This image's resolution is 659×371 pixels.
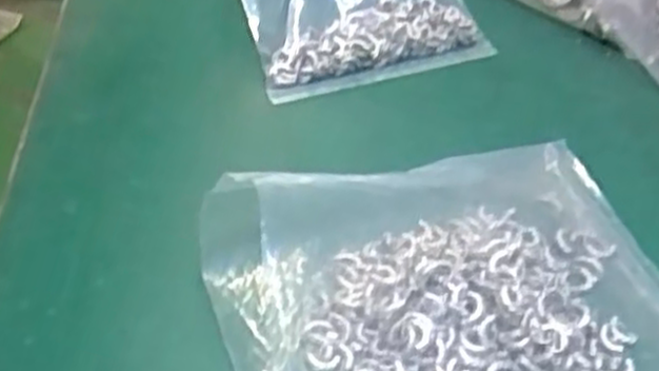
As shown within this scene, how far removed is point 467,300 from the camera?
12.94 inches

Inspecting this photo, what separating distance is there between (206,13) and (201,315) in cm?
23.0

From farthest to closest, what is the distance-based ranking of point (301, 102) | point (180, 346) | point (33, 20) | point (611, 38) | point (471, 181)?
point (33, 20), point (611, 38), point (301, 102), point (471, 181), point (180, 346)

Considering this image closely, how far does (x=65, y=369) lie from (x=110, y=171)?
0.109 metres

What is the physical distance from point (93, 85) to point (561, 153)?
251mm

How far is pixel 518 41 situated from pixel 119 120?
0.819 feet

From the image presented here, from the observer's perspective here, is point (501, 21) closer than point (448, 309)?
No

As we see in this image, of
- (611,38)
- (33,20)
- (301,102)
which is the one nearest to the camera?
(301,102)

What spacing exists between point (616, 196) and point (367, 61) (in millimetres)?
153

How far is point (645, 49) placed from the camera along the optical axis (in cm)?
49.5

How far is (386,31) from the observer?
18.71 inches

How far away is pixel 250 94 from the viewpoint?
0.451 m

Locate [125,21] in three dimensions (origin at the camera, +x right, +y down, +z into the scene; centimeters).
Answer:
(-12.4, -10.0, 49.2)

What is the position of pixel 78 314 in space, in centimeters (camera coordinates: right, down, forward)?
(-10.4, 5.3, 33.3)

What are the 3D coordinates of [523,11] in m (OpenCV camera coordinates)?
(0.125, -0.112, 0.531)

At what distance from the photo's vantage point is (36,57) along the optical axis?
65.00 inches

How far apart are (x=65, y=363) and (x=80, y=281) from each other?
0.038 metres

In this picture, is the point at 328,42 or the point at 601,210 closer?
the point at 601,210

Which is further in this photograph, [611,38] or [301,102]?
[611,38]

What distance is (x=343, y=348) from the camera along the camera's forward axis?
0.331m

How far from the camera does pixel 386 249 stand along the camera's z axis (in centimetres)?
36.7

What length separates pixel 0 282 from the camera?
0.340 m

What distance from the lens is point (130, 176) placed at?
15.34 inches
